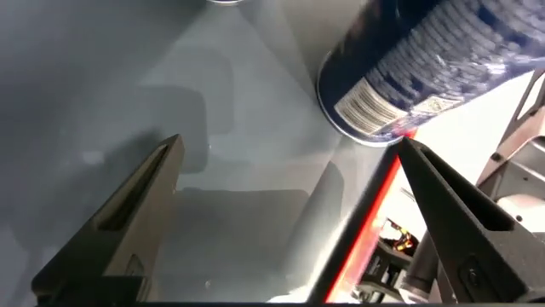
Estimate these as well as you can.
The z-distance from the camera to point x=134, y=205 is 92 mm.
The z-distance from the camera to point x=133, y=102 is 151 mm.
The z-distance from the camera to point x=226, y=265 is 140 mm.
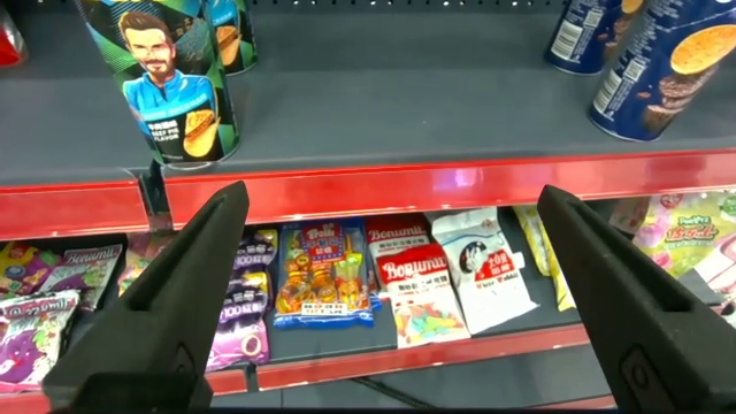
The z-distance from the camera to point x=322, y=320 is 610 mm.
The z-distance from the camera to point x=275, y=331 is 611 mm.
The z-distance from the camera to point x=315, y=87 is 366 mm.
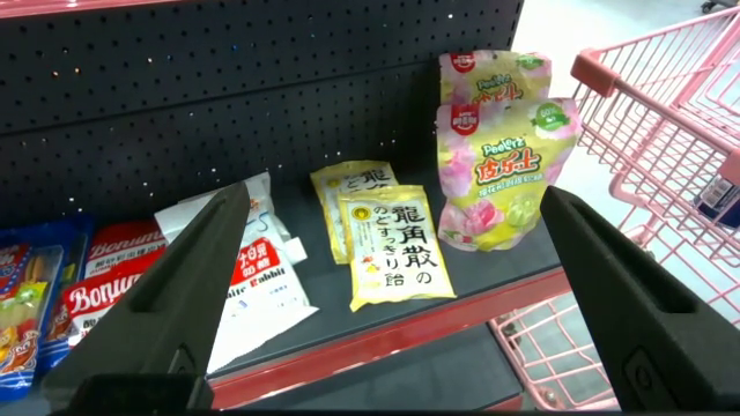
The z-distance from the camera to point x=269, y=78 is 506 mm.
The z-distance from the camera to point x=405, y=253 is 500 mm.
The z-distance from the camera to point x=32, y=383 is 405 mm.
